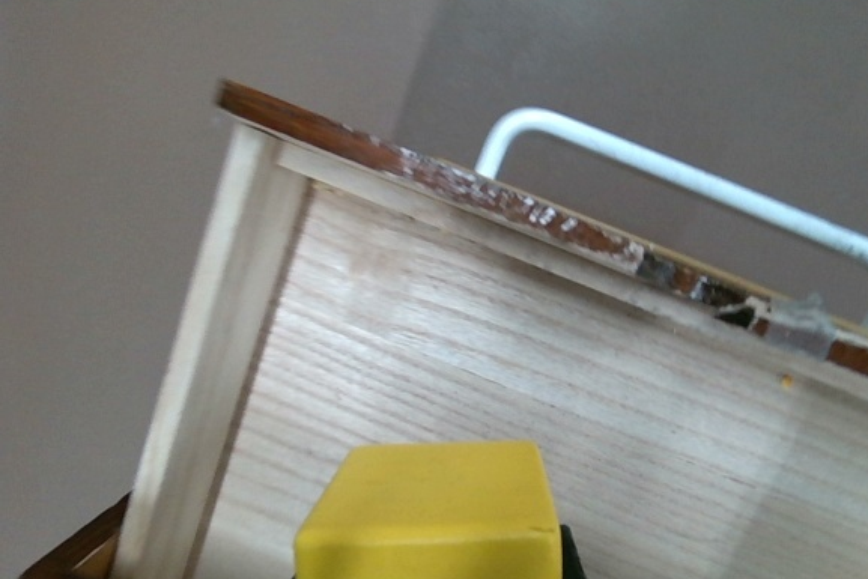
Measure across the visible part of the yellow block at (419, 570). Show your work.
Physical size ≈ 5.1 cm
Edge pixels: (297, 570), (560, 570)
Size in pixels = 560 - 297 = 263 px
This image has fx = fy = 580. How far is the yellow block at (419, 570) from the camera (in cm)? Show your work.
Distance = focal length * physical size / size in pixels = 580 * 5.1 / 263 = 11.2 cm
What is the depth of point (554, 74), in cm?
32.8
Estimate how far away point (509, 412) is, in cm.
26.3
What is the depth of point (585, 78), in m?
0.327
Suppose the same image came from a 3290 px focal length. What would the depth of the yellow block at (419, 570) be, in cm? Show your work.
Distance = focal length * physical size / size in pixels = 3290 * 5.1 / 263 = 63.8 cm
